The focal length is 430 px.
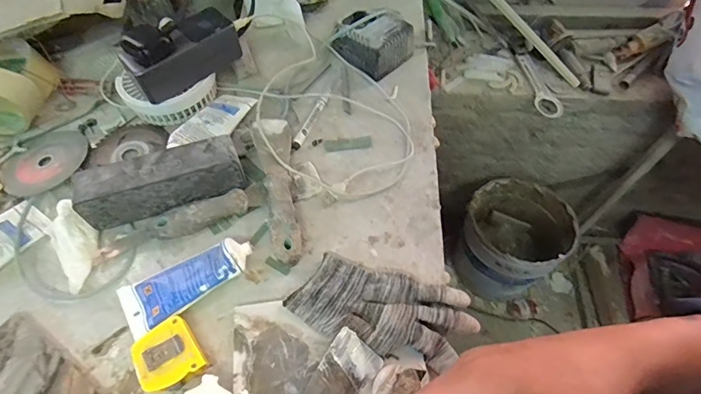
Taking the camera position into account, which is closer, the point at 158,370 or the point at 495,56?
the point at 158,370

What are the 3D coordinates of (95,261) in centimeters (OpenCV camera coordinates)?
(-26.7, 6.7, 45.0)

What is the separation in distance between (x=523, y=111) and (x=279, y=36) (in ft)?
2.28

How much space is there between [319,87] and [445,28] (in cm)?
59.7

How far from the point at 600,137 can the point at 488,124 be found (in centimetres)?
32.9

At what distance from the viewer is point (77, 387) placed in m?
0.39

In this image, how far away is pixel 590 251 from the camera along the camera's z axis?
1.57 meters

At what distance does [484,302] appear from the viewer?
1.46 m

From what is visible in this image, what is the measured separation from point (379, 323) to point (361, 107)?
287 mm

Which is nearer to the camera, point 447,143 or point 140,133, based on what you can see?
point 140,133

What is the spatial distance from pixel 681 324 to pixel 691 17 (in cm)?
86.9

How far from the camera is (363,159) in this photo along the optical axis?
523 millimetres

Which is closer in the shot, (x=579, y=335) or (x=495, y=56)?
(x=579, y=335)

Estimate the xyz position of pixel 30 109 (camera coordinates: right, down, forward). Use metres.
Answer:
(-0.394, -0.108, 0.528)

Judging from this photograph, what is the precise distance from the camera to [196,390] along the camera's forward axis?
1.194 feet

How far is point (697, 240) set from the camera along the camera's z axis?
149.8 cm

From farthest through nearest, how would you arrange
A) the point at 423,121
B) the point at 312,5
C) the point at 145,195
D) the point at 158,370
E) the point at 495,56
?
the point at 495,56 > the point at 312,5 > the point at 423,121 > the point at 145,195 > the point at 158,370

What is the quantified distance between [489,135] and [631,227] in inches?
29.93

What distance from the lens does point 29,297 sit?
0.43m

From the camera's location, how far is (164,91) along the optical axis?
50.5 centimetres

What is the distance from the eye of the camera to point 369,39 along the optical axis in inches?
21.98

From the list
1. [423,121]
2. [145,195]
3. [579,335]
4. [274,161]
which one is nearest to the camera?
[579,335]

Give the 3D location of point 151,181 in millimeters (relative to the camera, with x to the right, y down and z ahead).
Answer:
(-201, -16, 434)
